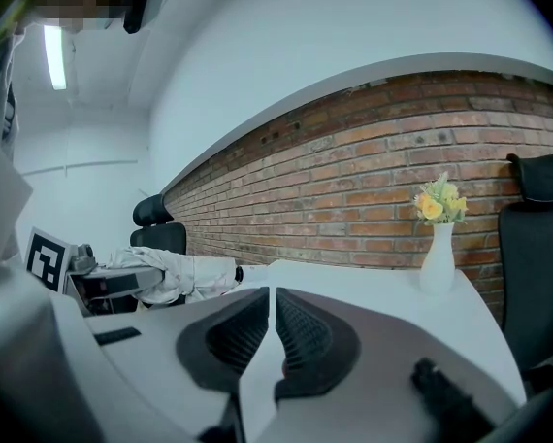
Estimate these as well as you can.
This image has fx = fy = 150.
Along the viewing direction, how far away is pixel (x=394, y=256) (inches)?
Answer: 18.2in
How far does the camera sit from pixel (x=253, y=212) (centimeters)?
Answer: 84.3cm
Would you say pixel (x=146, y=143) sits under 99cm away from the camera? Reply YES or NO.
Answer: NO
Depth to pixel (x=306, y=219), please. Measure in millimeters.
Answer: 653mm
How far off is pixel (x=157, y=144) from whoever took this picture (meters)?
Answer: 1.533m
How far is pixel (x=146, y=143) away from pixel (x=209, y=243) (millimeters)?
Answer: 2437mm
